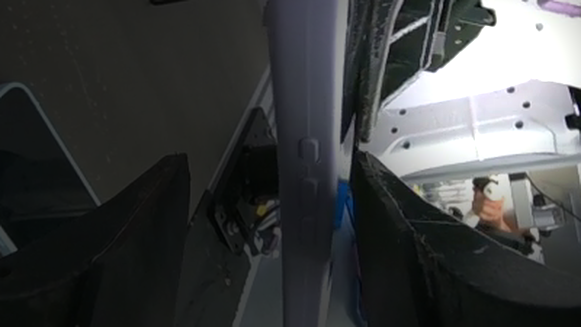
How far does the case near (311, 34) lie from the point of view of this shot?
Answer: about 3.7 in
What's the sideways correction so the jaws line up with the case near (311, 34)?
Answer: right by 0.3 in
